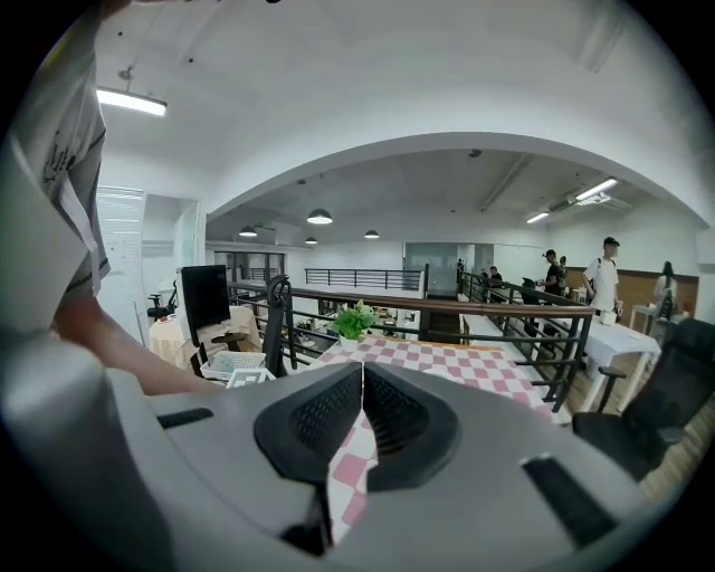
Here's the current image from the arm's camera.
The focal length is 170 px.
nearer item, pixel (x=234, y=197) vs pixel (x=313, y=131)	pixel (x=313, y=131)
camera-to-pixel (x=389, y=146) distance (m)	1.08
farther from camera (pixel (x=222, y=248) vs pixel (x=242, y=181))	pixel (x=222, y=248)
